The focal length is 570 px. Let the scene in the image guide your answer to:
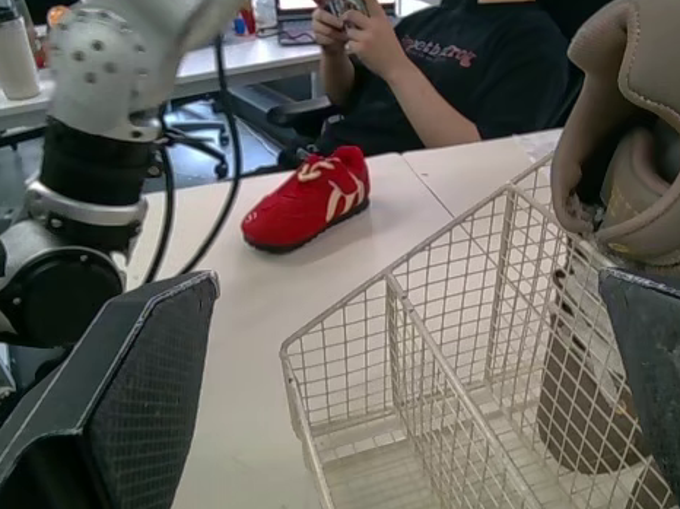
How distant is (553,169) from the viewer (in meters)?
0.240

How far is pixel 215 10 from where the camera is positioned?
29.8 cm

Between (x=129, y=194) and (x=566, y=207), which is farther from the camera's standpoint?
(x=129, y=194)

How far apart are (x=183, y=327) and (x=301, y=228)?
48.6 centimetres

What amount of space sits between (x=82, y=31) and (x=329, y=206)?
12.86 inches

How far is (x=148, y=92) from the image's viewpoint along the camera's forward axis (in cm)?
30.4

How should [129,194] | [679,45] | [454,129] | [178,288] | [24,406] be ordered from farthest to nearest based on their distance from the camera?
[454,129]
[129,194]
[679,45]
[178,288]
[24,406]

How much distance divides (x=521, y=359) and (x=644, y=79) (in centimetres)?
28.2

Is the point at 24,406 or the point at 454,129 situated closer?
the point at 24,406

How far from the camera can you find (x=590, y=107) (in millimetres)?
222

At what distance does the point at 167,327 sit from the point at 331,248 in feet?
1.682

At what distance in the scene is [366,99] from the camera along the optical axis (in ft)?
3.877

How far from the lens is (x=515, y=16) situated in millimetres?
970

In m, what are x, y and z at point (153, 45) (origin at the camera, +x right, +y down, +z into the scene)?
(-0.093, -0.105, 0.293)

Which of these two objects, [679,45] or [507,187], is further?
[507,187]

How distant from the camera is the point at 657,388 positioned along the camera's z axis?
8.0cm

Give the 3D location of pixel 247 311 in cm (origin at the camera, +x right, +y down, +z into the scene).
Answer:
(-8.2, 5.0, 51.0)

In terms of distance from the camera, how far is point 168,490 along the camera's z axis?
0.078 meters

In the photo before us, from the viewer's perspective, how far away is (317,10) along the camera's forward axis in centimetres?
103.4

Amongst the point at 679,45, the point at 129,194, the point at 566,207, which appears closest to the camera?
the point at 679,45

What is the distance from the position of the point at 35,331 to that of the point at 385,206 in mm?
418

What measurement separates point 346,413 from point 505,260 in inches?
6.30

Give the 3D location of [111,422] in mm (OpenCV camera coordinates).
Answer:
(-25, 19, 65)
